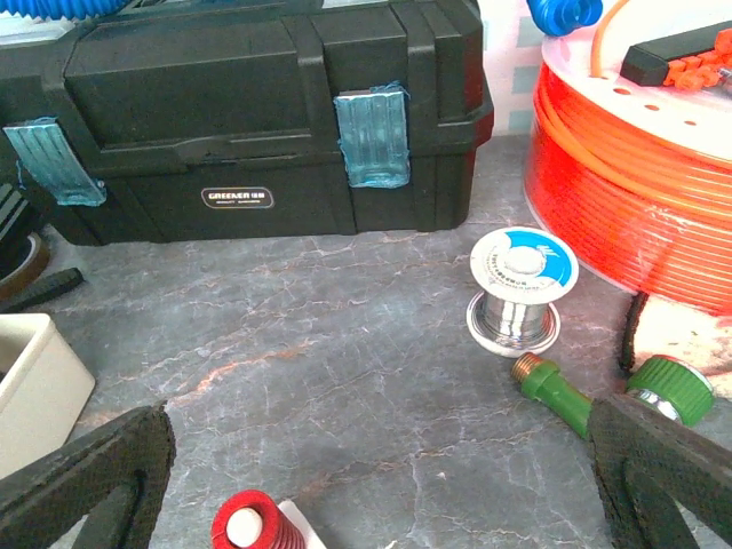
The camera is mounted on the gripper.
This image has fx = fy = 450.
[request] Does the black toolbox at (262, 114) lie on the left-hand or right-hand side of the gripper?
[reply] Left, that's it.
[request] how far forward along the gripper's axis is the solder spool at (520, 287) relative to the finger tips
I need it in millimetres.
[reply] 163 millimetres or so.
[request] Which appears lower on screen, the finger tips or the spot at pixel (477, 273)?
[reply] The finger tips are lower in the 2D image.
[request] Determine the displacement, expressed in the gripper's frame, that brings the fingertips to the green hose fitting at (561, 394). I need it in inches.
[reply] You'd move 4.4 inches right, 4.2 inches down and 5.1 inches forward.
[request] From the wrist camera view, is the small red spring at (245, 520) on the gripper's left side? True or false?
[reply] True.
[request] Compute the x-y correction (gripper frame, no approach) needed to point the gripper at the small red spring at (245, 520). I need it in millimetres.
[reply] In the end effector's frame, pointing the fingers straight at the small red spring at (245, 520) calls for a shift of 51 millimetres left and 104 millimetres down.
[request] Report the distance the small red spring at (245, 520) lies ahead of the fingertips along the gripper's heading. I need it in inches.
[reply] Close to 1.8 inches.
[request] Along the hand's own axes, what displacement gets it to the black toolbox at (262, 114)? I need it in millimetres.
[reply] Measured from the fingertips in the gripper frame, the black toolbox at (262, 114) lies 72 millimetres left, 34 millimetres up and 236 millimetres forward.
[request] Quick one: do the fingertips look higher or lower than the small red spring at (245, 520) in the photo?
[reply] In the photo, the fingertips appear higher than the small red spring at (245, 520).
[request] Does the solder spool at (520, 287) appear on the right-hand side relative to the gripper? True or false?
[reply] True.
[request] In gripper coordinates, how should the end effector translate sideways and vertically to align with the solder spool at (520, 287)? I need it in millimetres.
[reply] The sideways and vertical offset from the gripper's axis to the solder spool at (520, 287) is 90 millimetres right and 54 millimetres down.
